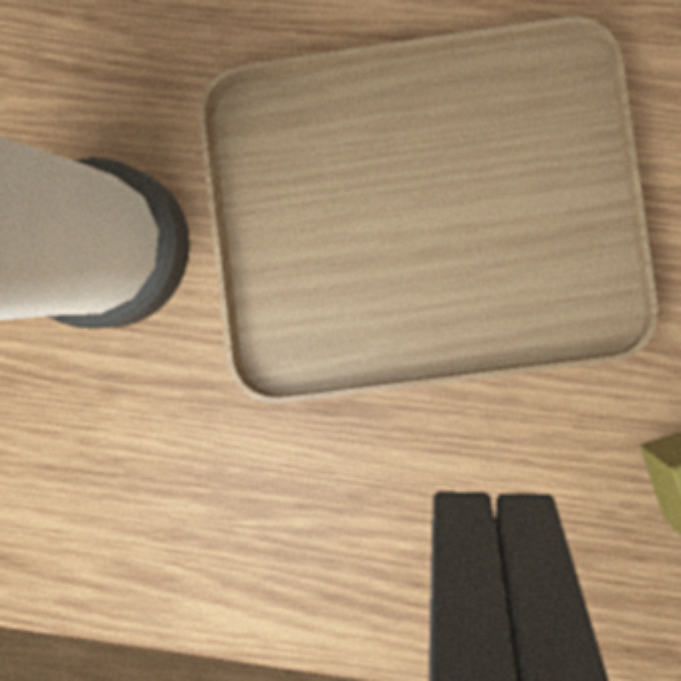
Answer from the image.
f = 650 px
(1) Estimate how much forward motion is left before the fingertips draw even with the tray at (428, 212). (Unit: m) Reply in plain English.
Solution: The remaining forward travel before the fingers are even with the tray at (428, 212) is 0.25 metres.
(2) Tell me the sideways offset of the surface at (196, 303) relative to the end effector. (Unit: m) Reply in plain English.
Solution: I need to move sideways to line up with the surface at (196, 303), and the move is 0.14 metres to the left.
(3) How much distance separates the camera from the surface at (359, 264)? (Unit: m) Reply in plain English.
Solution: In this image, the depth of the surface at (359, 264) is roughly 0.34 metres.
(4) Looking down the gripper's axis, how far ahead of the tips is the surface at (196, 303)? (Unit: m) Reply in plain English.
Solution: Moving straight along its axis, the tool tip reaches the level of the surface at (196, 303) after 0.25 metres.
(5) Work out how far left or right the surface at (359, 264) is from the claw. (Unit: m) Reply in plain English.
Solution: I need to move sideways to line up with the surface at (359, 264), and the move is 0.05 metres to the left.
